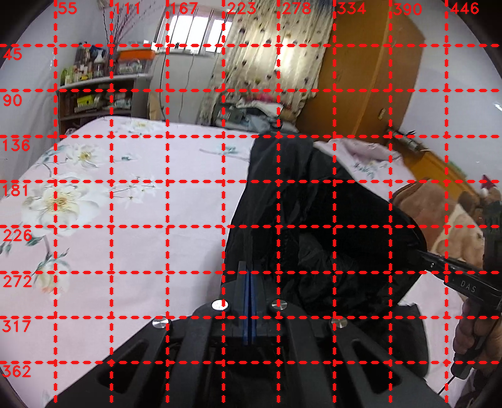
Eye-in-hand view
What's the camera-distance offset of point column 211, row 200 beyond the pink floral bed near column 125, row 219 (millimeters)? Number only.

117

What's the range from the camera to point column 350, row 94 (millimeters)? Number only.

1032

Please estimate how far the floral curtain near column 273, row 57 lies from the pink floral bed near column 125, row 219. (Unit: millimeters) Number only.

1700

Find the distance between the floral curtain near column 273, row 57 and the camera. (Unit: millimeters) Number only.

1226

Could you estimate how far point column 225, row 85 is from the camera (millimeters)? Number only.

1281

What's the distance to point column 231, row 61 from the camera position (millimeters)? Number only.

1145

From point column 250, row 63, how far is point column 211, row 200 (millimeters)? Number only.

1480

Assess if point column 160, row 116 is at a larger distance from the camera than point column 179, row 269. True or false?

true

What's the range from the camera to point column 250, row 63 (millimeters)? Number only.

1237

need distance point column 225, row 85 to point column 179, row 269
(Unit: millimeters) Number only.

1507

